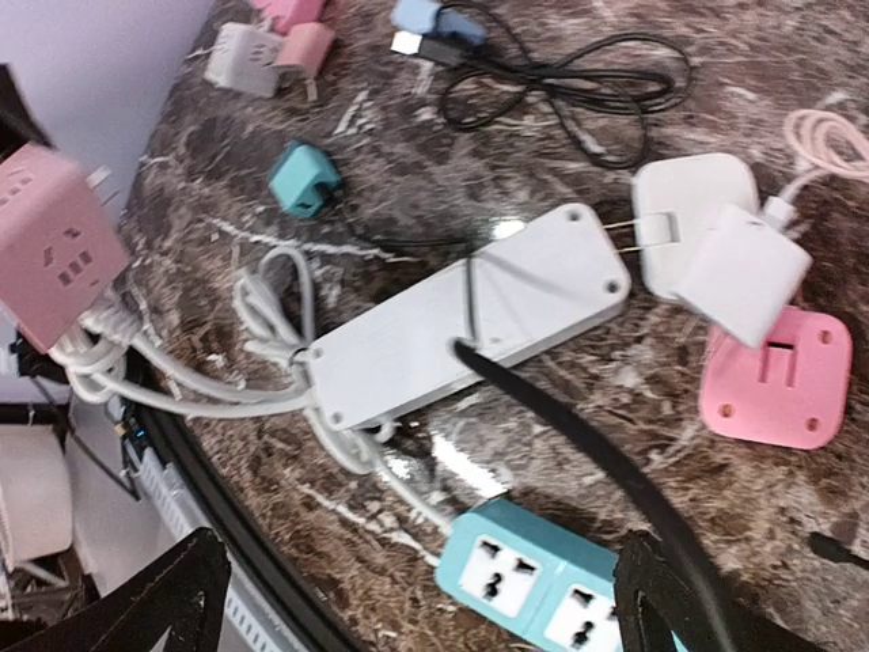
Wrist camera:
**Suppose the image is a map with north at the top. Is the pink adapter north of the small teal plug seen at (302, 181)?**
No

**Sliding the small teal plug seen at (302, 181) away from the white plug seen at (693, 203)? Push it left or right, as the camera sees it?**
Left

**Does nudging the small teal plug seen at (302, 181) toward the left edge of the picture mean closing in on the pink adapter sideways?**
No

**Discarding the one that sits higher in the picture, which of the small teal plug seen at (302, 181) or the pink adapter is kept?**
The pink adapter

**Hauling the teal power strip seen at (545, 579) over to the pink adapter, which side of the teal power strip seen at (545, 579) is the trailing side, left or right?**
Left

**To tap the white plug seen at (693, 203) on the edge farthest from the gripper, which edge should the gripper aim for, left or right as seen by the camera?**
Right

